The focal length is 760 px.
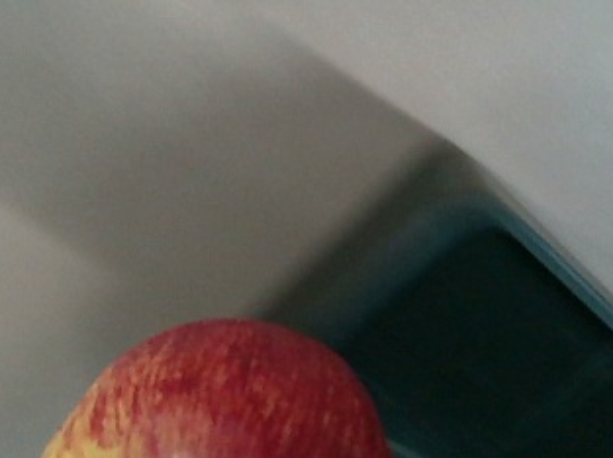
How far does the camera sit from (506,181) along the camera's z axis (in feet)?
0.913

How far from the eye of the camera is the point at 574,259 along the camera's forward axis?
286 millimetres

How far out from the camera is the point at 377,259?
0.962 feet

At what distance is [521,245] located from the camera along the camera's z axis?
0.285m

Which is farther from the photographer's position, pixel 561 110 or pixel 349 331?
pixel 349 331

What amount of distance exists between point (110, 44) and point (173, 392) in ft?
0.603

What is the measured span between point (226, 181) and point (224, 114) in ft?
0.084

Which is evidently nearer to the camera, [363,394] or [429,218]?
[363,394]

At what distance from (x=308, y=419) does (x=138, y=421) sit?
0.092ft

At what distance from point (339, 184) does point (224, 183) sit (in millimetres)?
44

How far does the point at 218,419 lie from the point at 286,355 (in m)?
0.022

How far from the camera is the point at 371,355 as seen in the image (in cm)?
30.7

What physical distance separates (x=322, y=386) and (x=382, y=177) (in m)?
0.156

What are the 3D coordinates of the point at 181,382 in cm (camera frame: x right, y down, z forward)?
(-2.1, 2.6, 12.7)

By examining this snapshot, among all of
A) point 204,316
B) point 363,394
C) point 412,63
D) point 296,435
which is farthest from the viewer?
point 204,316

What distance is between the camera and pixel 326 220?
0.952 ft

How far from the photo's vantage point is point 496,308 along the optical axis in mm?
295

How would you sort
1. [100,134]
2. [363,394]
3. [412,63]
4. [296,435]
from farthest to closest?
[100,134]
[412,63]
[363,394]
[296,435]

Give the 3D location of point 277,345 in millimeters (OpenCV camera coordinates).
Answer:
(-6, 22, 142)

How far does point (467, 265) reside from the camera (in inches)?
11.42

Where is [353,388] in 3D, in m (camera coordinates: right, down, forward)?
(0.009, 0.031, 0.145)

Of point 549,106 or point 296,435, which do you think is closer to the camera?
point 296,435

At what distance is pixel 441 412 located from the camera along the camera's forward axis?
1.030ft
